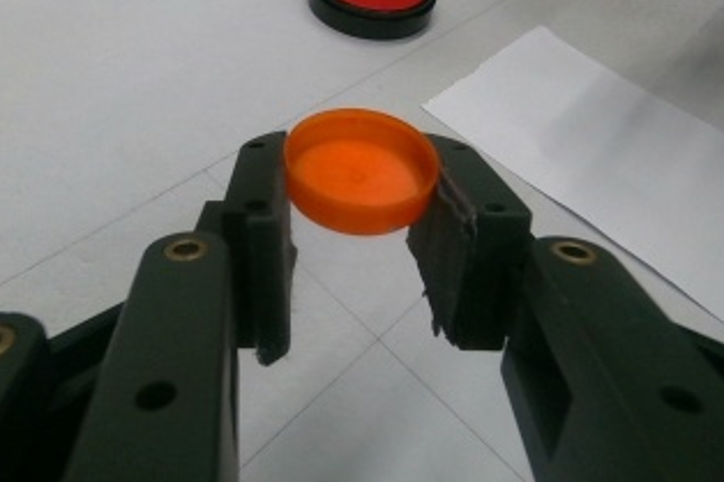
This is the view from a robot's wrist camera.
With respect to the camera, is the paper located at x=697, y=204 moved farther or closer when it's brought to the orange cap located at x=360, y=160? closer
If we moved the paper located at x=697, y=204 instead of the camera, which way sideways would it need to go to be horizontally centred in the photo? left
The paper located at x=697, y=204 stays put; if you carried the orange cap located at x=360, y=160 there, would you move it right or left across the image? right
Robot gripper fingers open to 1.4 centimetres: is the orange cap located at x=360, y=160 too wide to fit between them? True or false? true
